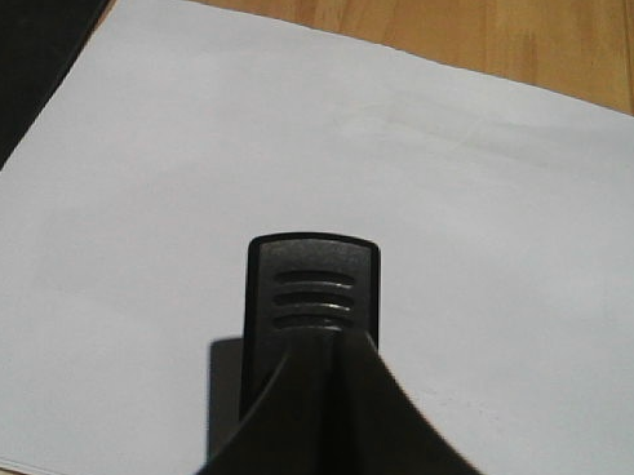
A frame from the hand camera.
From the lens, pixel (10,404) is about 20.8 cm away.
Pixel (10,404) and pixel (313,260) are 12.5 cm apart.
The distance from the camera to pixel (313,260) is 14.5 cm.
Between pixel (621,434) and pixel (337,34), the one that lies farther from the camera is pixel (337,34).
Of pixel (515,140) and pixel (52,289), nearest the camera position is pixel (52,289).
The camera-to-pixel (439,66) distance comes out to 30.0 cm.
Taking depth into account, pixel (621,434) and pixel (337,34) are 20.7 cm apart.
